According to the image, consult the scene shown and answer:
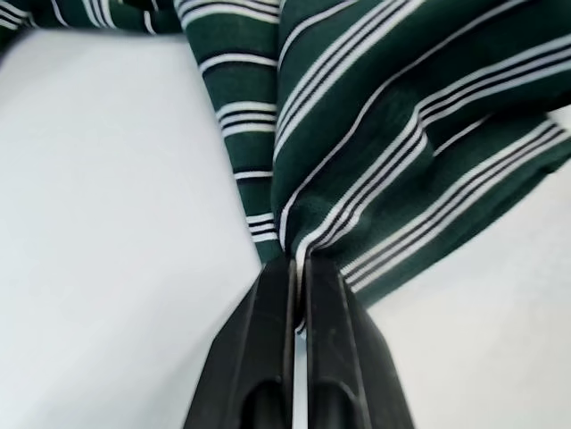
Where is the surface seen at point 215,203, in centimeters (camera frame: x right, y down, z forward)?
(-3.1, -1.2, 11.0)

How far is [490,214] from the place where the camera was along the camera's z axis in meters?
0.093

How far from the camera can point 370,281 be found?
9.3cm

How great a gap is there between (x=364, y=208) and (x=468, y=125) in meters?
0.050

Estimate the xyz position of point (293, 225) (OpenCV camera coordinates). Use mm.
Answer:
(0, -2, 92)

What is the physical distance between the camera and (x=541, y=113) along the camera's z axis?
3.72 inches

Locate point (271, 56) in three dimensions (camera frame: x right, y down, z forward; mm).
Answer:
(-8, -66, 102)

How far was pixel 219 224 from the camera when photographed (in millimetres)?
108

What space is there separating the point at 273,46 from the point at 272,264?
82 millimetres

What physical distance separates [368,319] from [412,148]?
6.1 cm

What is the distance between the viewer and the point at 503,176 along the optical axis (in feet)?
0.303

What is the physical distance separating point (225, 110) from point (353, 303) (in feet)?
0.266

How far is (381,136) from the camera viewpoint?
93 millimetres

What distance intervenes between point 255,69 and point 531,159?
10.2 cm

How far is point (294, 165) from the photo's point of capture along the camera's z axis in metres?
0.093

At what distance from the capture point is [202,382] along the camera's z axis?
2.19 inches

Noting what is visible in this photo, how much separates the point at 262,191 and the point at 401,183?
0.049 meters

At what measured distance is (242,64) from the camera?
0.326ft
